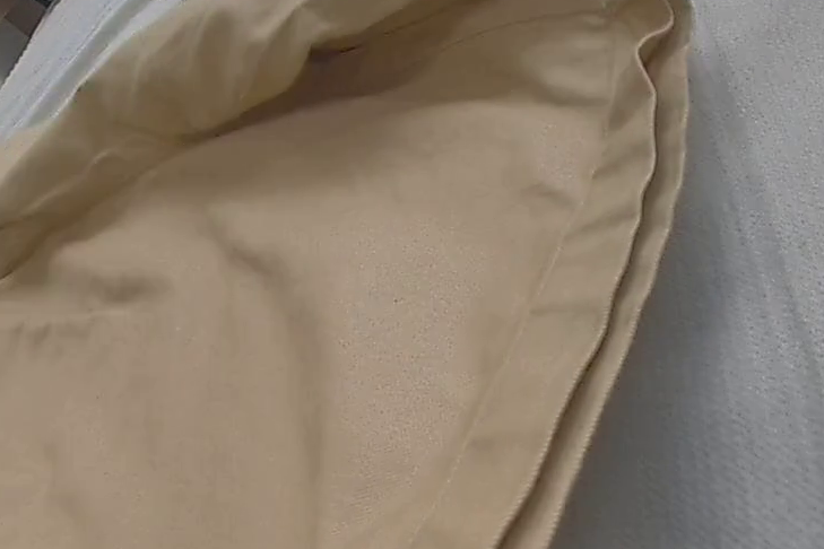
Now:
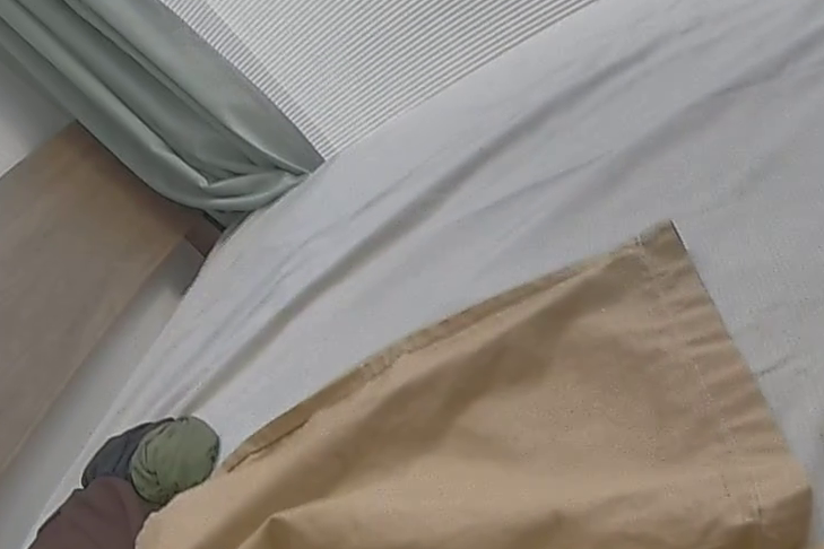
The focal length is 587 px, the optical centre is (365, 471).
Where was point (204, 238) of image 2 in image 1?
[27, 17]
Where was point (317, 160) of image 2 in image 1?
out of view
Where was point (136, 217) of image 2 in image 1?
out of view
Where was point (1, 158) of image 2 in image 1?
out of view
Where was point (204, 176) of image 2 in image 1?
out of view
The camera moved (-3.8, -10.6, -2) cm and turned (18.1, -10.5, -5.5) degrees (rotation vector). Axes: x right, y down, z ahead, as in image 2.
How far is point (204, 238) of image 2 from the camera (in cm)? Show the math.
Match in image 1: (27, 17)
Lens distortion: too large to triangulate
Depth by eye ≈ 142.5 cm
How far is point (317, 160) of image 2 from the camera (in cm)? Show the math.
Match in image 1: out of view, so can't triangulate
Depth by eye ≈ 129.8 cm
